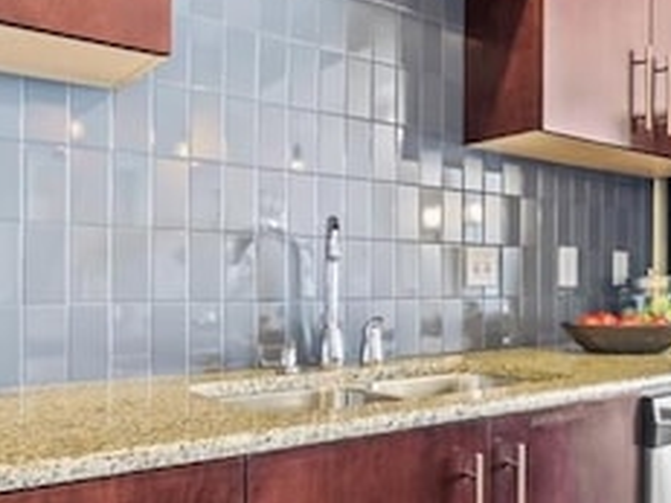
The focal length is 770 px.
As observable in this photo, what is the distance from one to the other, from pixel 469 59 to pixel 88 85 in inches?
38.5

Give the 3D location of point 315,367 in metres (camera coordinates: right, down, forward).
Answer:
(-0.03, 0.28, 1.83)

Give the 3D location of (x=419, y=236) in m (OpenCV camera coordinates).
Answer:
(0.24, -0.03, 2.04)

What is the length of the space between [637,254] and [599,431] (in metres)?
1.22

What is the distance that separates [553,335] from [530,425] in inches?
38.4

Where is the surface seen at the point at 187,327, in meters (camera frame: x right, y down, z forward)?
(-0.29, 0.16, 1.71)

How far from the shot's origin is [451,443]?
4.23 feet

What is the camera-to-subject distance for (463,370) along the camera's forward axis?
187 cm

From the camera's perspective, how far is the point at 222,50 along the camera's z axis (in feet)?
5.81

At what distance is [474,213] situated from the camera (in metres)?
2.15

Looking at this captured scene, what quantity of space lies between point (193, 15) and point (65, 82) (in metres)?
0.30

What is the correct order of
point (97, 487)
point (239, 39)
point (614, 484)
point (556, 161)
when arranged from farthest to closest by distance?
point (556, 161)
point (239, 39)
point (614, 484)
point (97, 487)

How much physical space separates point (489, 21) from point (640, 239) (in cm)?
102

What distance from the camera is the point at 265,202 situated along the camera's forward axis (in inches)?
71.1

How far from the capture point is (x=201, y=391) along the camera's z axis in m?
1.54

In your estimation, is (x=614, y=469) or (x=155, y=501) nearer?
(x=155, y=501)

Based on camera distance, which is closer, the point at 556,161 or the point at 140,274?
the point at 140,274

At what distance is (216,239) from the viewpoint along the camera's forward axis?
5.73 ft

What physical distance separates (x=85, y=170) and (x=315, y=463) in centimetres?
79

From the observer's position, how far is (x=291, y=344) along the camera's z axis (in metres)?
1.80

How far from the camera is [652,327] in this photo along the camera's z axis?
77.1 inches

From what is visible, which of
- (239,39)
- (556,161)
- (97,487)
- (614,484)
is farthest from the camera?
(556,161)
